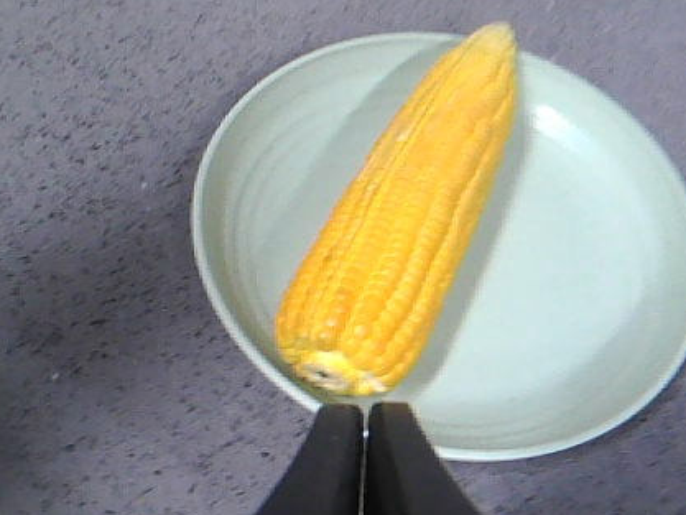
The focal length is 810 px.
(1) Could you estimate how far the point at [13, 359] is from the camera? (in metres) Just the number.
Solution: 0.289
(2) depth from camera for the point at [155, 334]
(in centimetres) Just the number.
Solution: 30.0
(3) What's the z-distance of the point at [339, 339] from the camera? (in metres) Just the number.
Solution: 0.261
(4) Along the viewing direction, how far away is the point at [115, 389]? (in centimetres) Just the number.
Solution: 28.7
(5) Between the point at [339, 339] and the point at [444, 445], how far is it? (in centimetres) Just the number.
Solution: 4.8
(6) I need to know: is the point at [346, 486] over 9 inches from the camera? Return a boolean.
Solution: false
